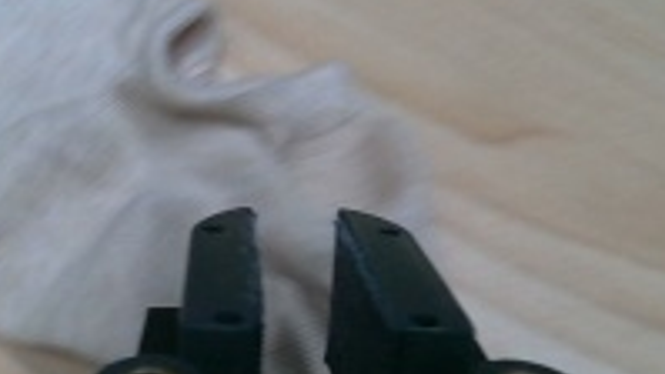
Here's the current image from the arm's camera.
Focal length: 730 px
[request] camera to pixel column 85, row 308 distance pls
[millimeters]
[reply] About 116mm from the camera.
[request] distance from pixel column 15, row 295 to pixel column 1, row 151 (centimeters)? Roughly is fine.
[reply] 3cm or so.
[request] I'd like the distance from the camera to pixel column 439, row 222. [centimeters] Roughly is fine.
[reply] Somewhere near 14cm.
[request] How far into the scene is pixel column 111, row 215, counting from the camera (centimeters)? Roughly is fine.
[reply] Depth: 12cm.
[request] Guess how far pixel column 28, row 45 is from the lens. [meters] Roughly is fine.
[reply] Pixel column 28, row 45 sits about 0.15m away.
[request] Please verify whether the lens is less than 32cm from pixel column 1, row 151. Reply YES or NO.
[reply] YES.
